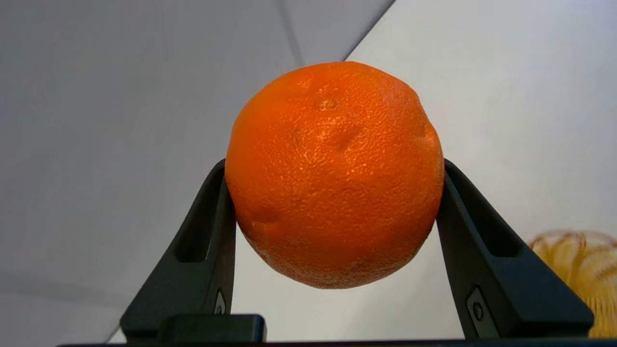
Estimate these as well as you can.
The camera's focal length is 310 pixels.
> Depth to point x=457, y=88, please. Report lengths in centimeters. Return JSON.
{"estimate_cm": 47.4}
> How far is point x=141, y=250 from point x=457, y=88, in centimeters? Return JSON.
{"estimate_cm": 49.8}
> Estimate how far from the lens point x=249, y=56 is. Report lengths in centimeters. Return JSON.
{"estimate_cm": 38.1}
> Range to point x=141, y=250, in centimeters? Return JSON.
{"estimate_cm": 38.2}
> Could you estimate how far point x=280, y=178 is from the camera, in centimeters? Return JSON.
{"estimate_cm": 7.9}
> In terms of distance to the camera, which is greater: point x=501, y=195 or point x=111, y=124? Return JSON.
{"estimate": "point x=501, y=195"}
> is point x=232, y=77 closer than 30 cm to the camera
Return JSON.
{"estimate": false}
